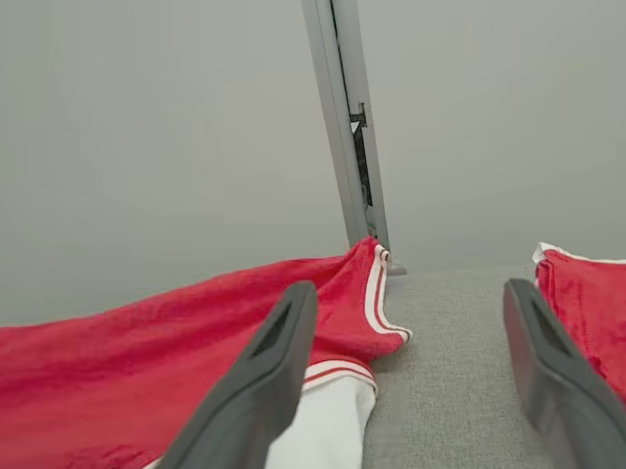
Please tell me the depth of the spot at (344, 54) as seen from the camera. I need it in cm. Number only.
65.3
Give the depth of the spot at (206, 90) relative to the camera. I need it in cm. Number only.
69.8
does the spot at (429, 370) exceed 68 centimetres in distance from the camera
No.
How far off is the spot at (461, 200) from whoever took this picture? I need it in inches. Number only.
27.2
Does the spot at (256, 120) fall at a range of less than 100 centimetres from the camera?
Yes.
